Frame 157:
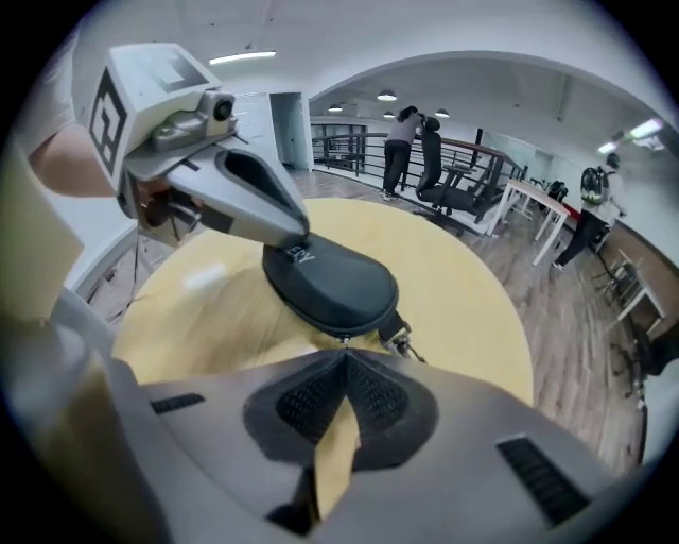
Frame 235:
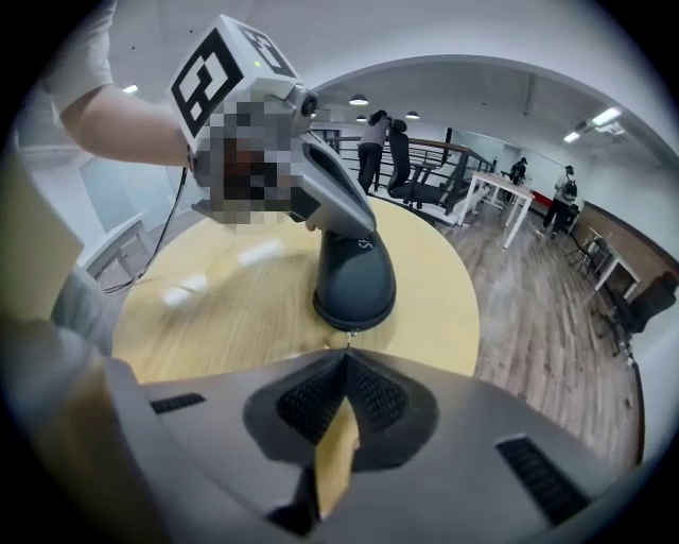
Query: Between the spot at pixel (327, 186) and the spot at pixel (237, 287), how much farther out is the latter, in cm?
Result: 7.8 cm
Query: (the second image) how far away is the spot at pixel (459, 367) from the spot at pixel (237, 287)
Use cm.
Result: 26.0 cm
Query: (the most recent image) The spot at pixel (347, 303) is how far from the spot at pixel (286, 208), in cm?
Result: 8.4 cm
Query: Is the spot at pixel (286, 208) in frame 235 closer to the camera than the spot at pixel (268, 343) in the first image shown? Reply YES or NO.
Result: YES
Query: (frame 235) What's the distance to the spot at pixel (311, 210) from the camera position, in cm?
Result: 11.1 cm
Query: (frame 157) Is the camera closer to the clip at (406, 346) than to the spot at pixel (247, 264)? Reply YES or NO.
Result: YES
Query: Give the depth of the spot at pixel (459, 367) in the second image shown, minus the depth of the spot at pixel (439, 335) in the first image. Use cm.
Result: -2.9 cm
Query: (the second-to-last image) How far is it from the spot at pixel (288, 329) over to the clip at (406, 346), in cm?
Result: 11.4 cm
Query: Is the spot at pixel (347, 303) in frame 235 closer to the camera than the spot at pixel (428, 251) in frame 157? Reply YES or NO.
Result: YES
